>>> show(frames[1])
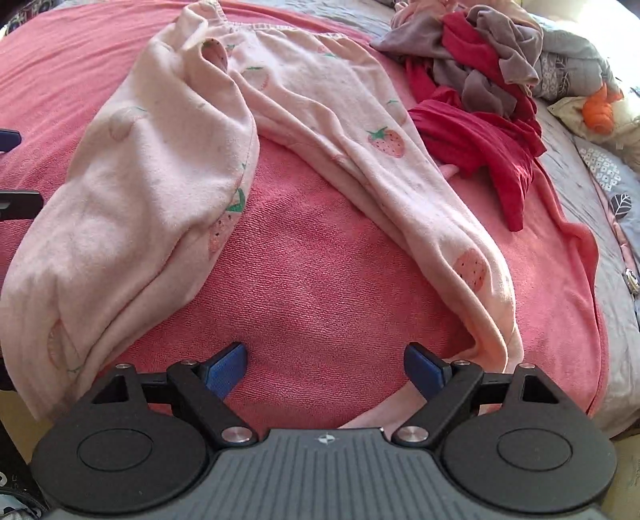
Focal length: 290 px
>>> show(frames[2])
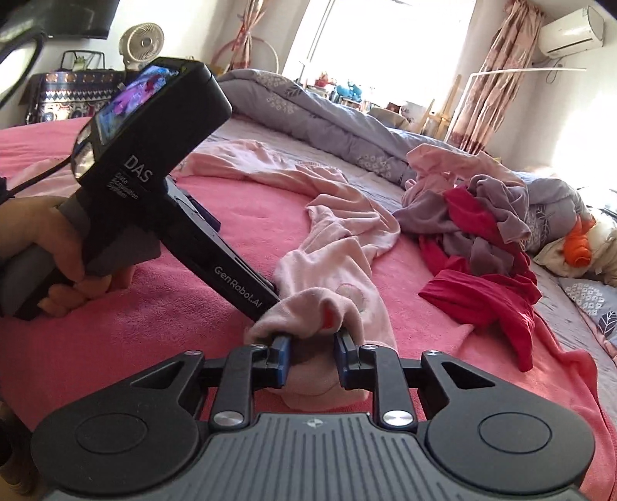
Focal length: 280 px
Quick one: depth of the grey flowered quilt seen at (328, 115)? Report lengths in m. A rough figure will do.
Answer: 0.98
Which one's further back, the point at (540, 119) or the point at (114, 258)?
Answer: point at (540, 119)
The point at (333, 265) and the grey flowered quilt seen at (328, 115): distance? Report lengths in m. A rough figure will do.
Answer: 0.94
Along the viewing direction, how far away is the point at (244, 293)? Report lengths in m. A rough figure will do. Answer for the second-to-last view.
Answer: 0.15
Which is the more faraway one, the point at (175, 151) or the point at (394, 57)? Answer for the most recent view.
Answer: point at (394, 57)
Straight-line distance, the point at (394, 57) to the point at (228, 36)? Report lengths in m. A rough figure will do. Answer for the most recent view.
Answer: 1.68
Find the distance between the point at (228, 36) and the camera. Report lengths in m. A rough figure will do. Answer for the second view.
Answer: 2.05
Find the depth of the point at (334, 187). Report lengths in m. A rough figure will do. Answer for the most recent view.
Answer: 0.48
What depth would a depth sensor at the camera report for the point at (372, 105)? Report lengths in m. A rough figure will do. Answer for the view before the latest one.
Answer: 0.23
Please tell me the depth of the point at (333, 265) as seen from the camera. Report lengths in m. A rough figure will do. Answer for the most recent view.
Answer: 0.23
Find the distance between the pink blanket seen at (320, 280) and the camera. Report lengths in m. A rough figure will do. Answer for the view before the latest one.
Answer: 0.17
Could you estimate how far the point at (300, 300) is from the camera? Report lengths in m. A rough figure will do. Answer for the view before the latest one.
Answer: 0.16
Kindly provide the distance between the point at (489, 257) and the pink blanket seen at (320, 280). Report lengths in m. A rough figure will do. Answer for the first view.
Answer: 0.11
